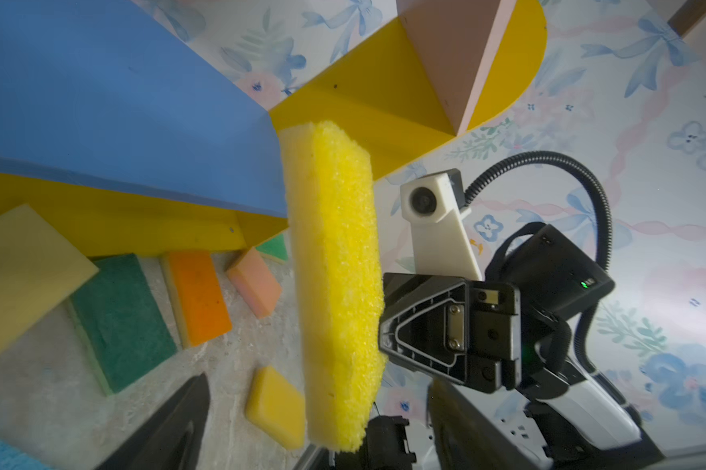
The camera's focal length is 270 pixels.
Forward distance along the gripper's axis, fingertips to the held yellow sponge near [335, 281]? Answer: Approximately 2.1 centimeters.
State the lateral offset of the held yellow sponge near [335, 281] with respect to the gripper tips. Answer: For the held yellow sponge near [335, 281]: 0.8 centimeters to the right.
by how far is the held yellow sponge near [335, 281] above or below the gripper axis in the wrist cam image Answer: Target offset 2.9 centimeters up.
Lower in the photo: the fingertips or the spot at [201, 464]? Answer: The spot at [201, 464] is lower in the photo.
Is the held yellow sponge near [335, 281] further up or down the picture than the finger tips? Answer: In the picture, the held yellow sponge near [335, 281] appears further up.
